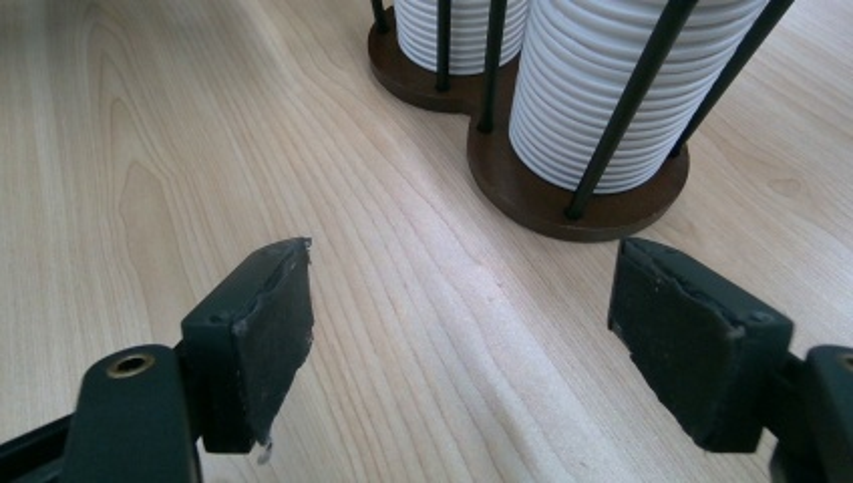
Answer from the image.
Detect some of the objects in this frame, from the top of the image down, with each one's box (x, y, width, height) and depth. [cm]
white paper cup stack: [509, 0, 257, 193], 15.0 cm
white paper cup stack: [394, 0, 133, 74], 23.4 cm
brown wooden cup holder: [368, 8, 322, 234], 21.1 cm

